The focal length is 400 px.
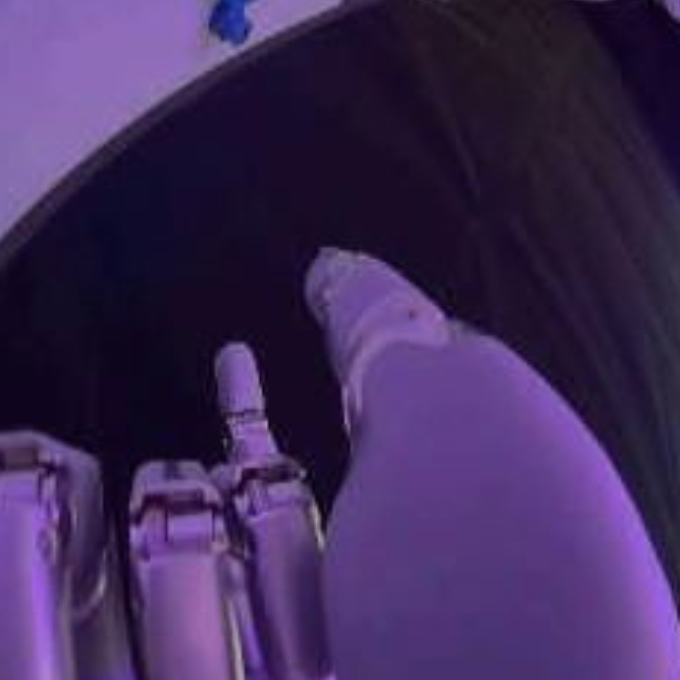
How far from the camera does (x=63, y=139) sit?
0.582 ft

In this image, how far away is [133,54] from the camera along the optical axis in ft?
0.604

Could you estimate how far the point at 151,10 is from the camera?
172mm

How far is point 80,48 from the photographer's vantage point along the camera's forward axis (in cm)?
14.9

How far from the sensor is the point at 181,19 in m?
0.195

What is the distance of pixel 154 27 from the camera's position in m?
0.183
